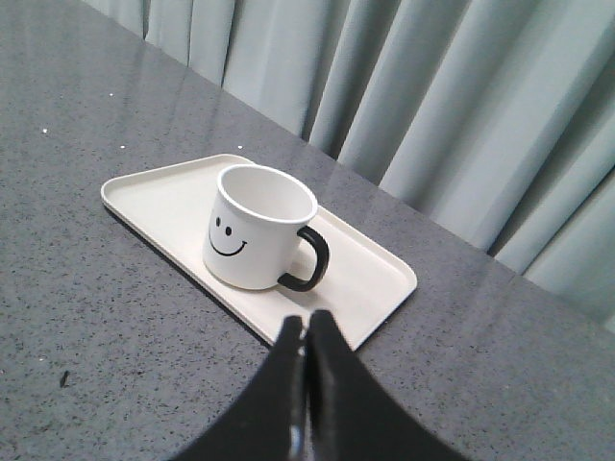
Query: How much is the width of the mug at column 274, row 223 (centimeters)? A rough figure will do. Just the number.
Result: 10
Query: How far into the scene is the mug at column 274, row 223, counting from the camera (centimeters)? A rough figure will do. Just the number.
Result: 39
